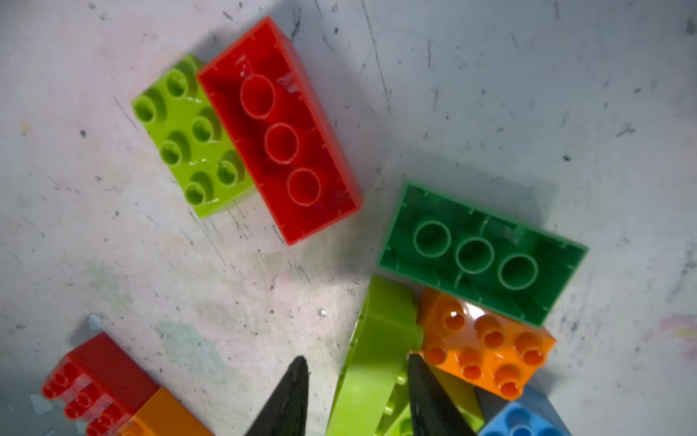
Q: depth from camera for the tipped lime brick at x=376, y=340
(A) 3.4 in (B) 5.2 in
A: A
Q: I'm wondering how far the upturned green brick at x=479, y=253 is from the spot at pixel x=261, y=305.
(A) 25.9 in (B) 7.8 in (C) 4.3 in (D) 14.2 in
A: C
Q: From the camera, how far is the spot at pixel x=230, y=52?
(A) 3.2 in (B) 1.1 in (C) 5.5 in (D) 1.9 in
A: A
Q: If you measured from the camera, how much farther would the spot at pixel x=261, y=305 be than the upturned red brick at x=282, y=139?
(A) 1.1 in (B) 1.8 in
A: B
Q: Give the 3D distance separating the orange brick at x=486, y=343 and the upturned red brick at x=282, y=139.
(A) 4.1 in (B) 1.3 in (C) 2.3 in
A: A
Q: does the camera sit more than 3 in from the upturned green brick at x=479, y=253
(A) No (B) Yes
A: B
